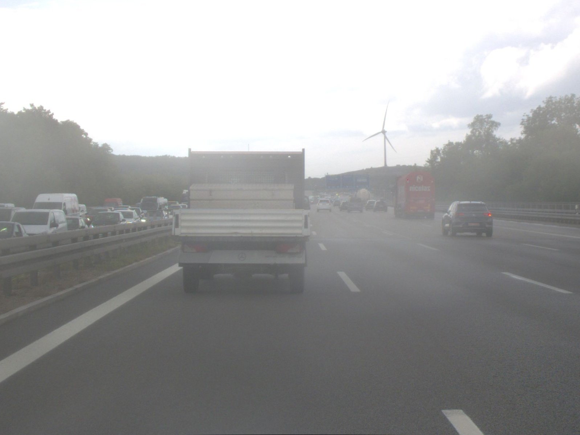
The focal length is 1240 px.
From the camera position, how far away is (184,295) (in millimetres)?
17996

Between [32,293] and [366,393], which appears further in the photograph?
[32,293]

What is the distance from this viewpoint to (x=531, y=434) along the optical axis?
7.96 m

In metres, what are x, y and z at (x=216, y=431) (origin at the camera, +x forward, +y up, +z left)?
(8.10, -1.38, 0.48)

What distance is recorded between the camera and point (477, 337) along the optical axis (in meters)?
13.7

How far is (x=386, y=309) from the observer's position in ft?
56.8

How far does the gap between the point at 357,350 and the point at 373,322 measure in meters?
2.70

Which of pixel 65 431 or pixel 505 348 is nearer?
pixel 65 431

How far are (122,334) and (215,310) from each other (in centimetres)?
318

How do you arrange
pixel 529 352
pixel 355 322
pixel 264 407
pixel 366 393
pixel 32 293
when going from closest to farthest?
pixel 264 407, pixel 366 393, pixel 529 352, pixel 355 322, pixel 32 293

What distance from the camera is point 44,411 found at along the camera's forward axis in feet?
28.9

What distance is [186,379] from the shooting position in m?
10.5

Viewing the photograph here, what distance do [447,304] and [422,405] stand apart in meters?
8.96

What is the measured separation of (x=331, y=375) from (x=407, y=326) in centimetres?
433

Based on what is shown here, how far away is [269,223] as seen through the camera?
1728cm

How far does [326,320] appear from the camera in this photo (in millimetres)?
15640

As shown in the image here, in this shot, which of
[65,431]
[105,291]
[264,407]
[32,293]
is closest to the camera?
[65,431]

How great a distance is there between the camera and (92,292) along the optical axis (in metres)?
20.0

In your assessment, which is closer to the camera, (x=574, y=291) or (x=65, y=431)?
(x=65, y=431)

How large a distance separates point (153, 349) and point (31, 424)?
428cm

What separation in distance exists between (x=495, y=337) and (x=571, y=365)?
2.44 m

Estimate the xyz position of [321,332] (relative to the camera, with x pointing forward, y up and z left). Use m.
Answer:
(14.21, -1.30, -0.36)

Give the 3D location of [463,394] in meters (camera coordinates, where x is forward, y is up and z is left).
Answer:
(9.57, -1.36, -1.34)
